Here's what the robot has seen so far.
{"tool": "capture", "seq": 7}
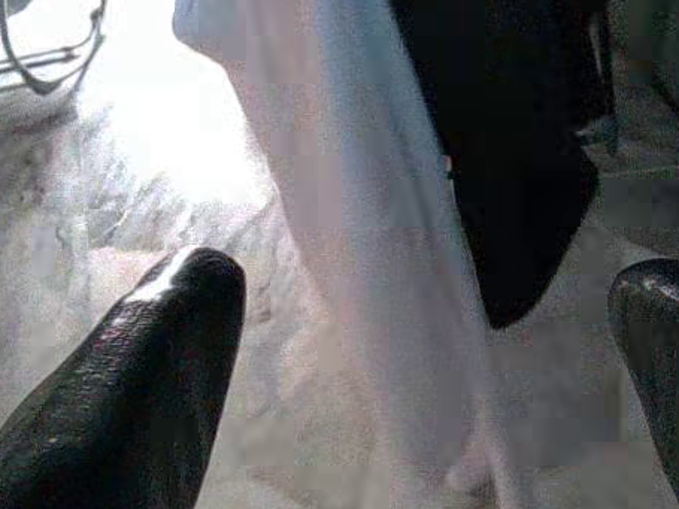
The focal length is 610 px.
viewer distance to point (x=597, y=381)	78.4 centimetres
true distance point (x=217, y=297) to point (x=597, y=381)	80.3 centimetres
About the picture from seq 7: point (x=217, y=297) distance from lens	8.7 centimetres
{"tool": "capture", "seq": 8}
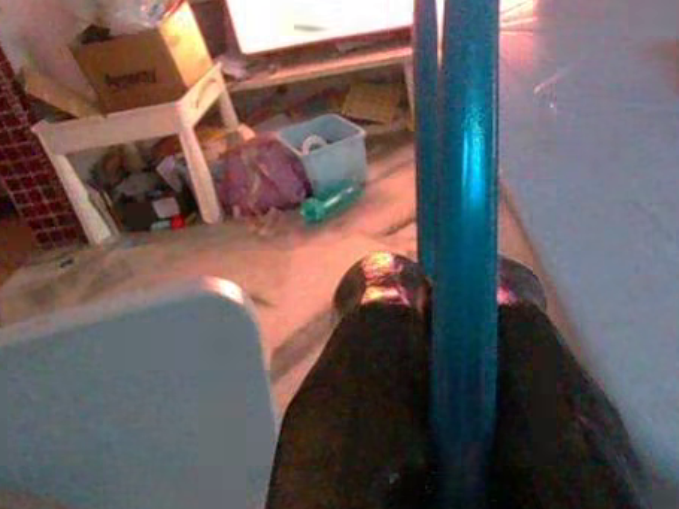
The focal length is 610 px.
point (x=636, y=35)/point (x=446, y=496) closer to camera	point (x=446, y=496)
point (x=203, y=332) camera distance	39.6 centimetres
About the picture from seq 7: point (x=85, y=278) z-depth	113.0 centimetres
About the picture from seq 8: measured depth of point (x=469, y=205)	6.4 centimetres
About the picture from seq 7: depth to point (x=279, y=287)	100.5 centimetres
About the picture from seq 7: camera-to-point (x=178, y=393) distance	7.7 centimetres
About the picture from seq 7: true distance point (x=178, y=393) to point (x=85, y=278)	114.0 centimetres
